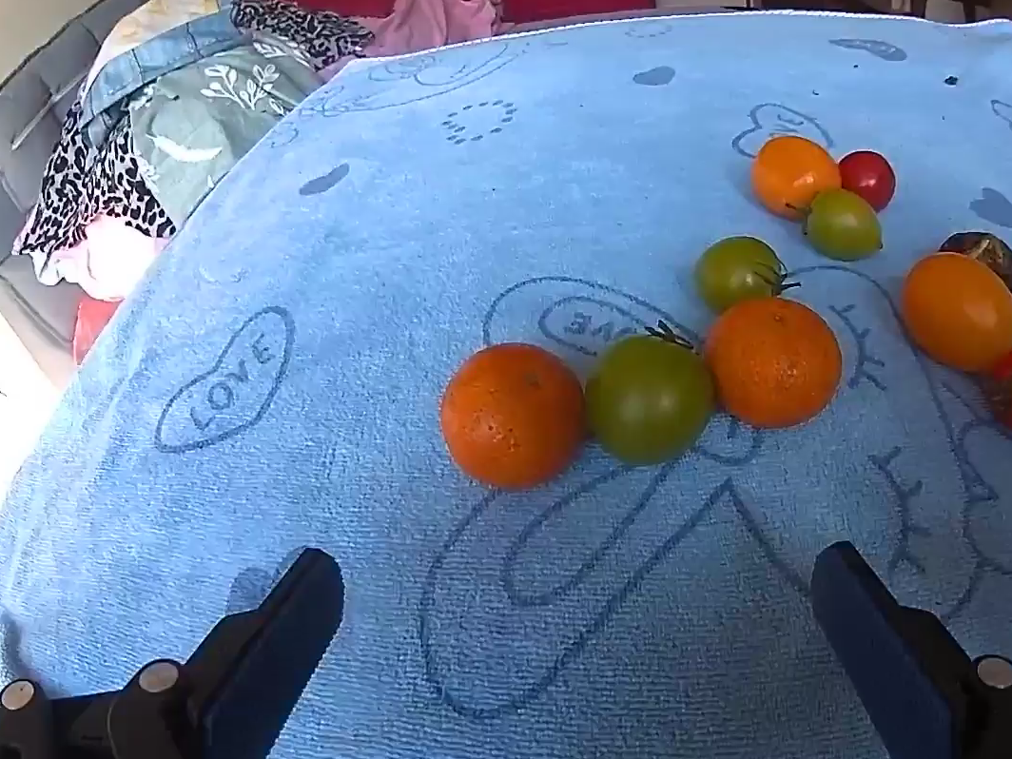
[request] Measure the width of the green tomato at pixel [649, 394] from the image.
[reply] Approx. 3.2 centimetres.
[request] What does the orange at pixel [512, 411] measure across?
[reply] Approx. 3.7 centimetres.
